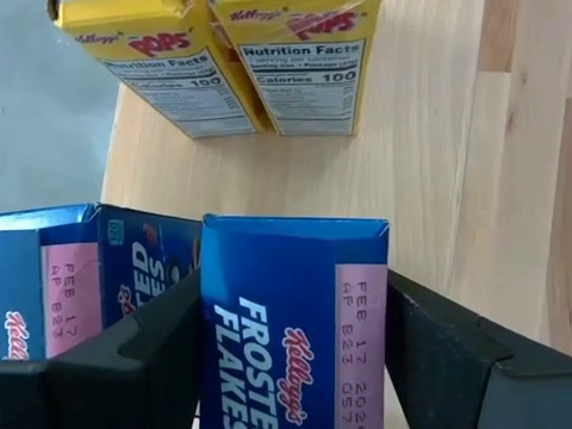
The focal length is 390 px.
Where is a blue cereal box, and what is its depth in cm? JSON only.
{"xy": [296, 269], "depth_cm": 7.7}
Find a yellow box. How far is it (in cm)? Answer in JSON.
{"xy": [149, 37], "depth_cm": 10.7}
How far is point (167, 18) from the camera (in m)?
0.098
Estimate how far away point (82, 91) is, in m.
1.349
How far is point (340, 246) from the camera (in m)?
0.076
